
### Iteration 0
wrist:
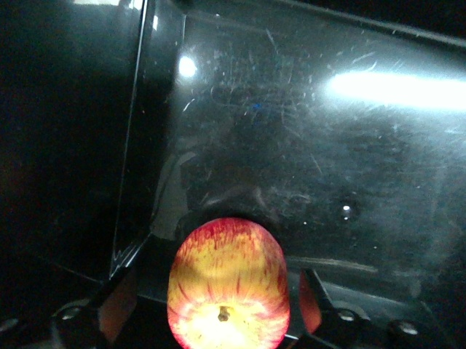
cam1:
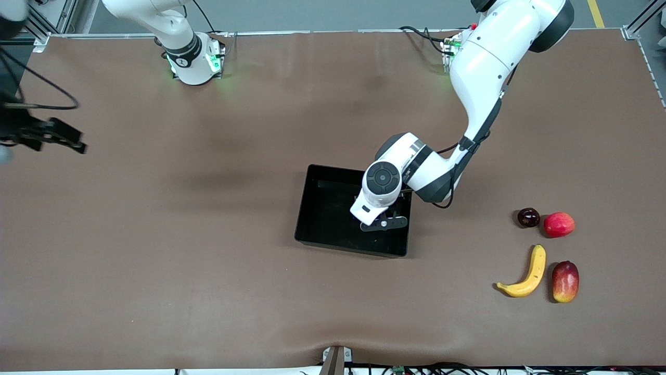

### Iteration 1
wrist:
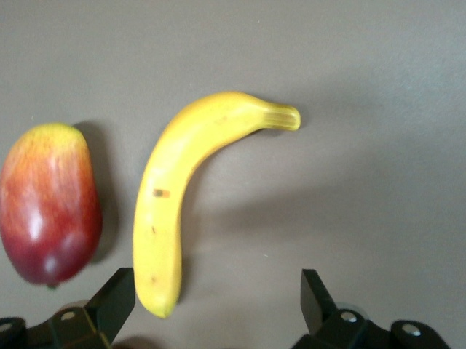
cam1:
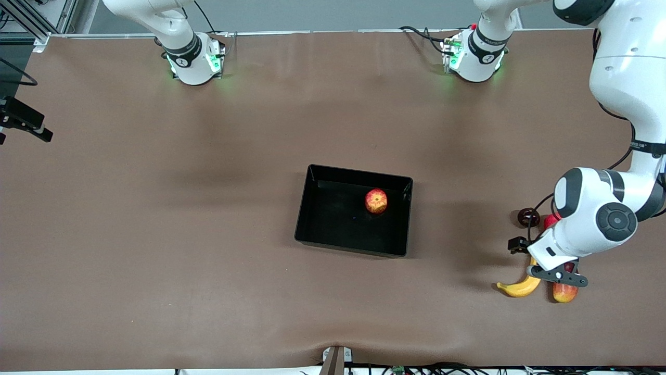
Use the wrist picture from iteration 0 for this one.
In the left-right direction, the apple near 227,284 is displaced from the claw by 0.007 metres to the right.
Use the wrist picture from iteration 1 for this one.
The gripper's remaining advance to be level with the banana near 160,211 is 0.035 metres.
